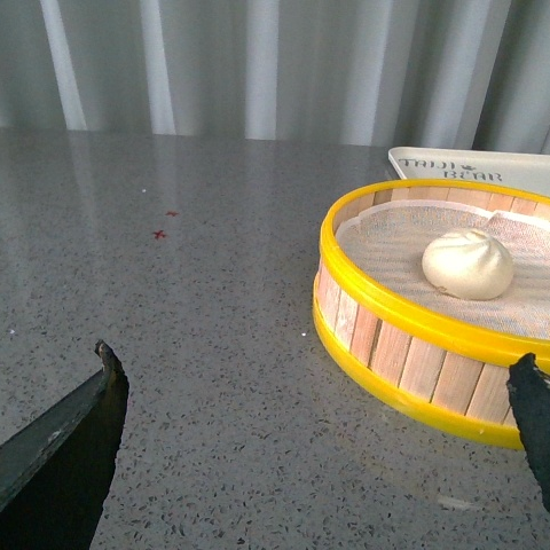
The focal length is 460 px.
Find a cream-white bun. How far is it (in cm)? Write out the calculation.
Position in the image: (465, 262)
Edge pixels: (422, 264), (512, 264)
Size in pixels = 512 - 422 = 90 px
Physical size ≈ 5.7 cm
Distance from the camera = focal length × physical size / size in pixels = 460 × 5.7 / 90 = 29.1 cm
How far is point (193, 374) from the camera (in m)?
0.274
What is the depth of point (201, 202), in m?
0.502
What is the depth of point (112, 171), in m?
0.580
